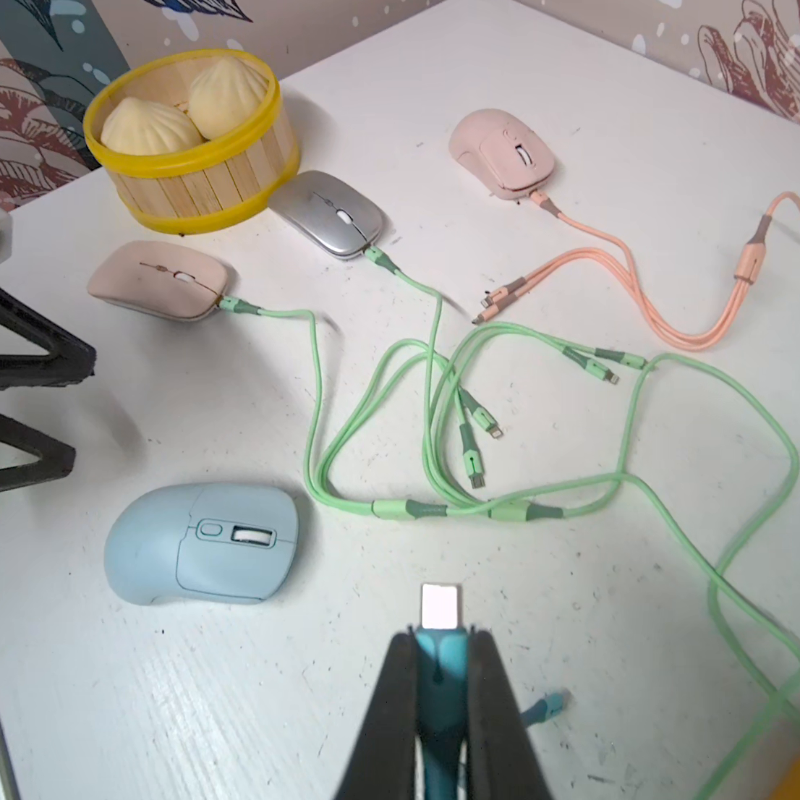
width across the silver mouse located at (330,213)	5.6 centimeters
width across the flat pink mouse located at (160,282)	5.7 centimeters
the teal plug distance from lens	9.1 centimeters
